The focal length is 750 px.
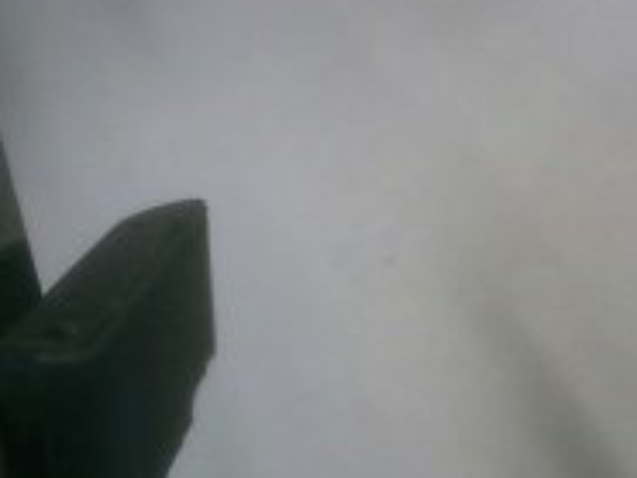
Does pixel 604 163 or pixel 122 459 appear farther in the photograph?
pixel 604 163

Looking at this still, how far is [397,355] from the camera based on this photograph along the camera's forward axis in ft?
0.574

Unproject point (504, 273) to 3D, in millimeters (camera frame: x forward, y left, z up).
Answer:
(175, -44, -8)

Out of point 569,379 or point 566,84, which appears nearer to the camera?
point 569,379

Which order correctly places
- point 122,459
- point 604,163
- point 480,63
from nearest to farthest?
point 122,459
point 604,163
point 480,63

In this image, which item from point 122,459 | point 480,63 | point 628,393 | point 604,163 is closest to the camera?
point 122,459

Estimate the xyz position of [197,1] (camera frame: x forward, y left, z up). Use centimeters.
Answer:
(25.0, 4.0, 7.9)

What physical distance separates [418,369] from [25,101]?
16.3 cm

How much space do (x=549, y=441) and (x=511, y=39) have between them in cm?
11.0

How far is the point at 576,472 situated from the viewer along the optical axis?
0.152m

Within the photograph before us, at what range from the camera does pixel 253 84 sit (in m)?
0.226

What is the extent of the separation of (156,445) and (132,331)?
15 mm

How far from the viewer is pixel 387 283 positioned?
184 millimetres

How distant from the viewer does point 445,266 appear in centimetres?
18.1

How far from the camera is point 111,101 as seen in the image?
0.242m

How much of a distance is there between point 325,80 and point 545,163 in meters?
0.070

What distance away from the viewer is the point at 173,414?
0.089 metres

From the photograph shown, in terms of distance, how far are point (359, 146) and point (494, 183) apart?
0.130 ft

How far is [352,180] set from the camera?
0.200 m

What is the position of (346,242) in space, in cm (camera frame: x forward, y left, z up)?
(19.3, -0.8, -0.1)

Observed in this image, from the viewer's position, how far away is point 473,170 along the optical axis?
19.0cm

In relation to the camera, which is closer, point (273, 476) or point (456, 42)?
point (273, 476)
